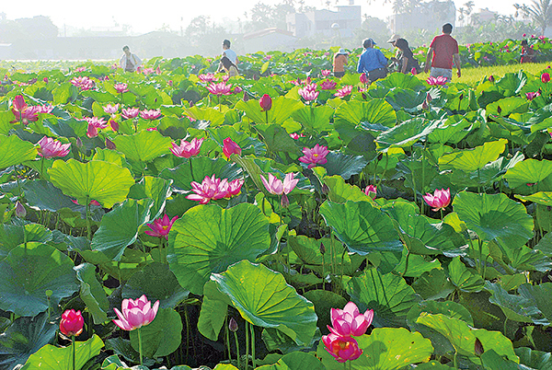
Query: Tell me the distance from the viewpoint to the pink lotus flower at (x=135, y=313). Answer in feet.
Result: Along the camera's viewing axis, the pink lotus flower at (x=135, y=313) is 10.0 ft out.
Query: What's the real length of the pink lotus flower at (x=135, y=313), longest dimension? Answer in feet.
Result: At full length, the pink lotus flower at (x=135, y=313) measures close to 0.7 ft.
